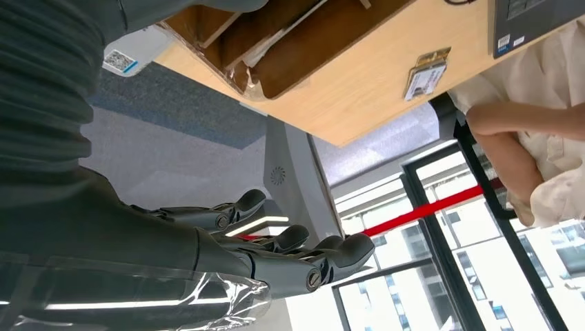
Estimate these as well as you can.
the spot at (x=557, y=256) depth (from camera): 8.6 feet
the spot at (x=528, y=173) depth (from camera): 2.3 feet
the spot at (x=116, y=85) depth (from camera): 4.4 feet
